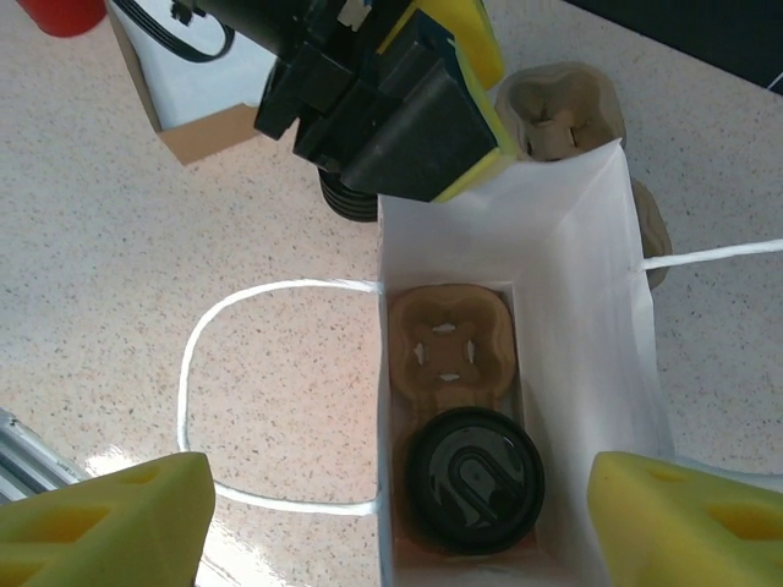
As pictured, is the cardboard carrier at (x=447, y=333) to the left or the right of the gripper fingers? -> right
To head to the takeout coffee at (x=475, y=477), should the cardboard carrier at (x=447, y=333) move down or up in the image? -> down
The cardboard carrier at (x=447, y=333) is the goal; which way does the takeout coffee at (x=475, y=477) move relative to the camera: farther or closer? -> farther
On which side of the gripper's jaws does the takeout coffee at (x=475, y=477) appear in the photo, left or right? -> right
